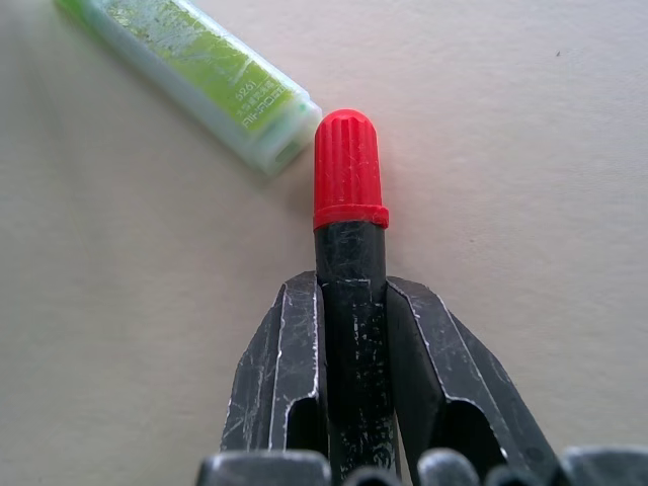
> How far away from the viewer does the surface at [66, 150] sit? Reply in plain English.
Along the camera's viewing axis, the surface at [66, 150] is 12.0 cm out.
> How far away from the viewer does the red marker at [350, 171] sit? Reply in plain English.
Along the camera's viewing axis, the red marker at [350, 171] is 9.3 cm out.
> How far away from the viewer does the surface at [403, 123] sit? Reply in plain English.
Along the camera's viewing axis, the surface at [403, 123] is 11.4 cm out.
> How far away from the viewer does the surface at [472, 293] sit? Reply in plain English.
Along the camera's viewing axis, the surface at [472, 293] is 9.9 cm out.
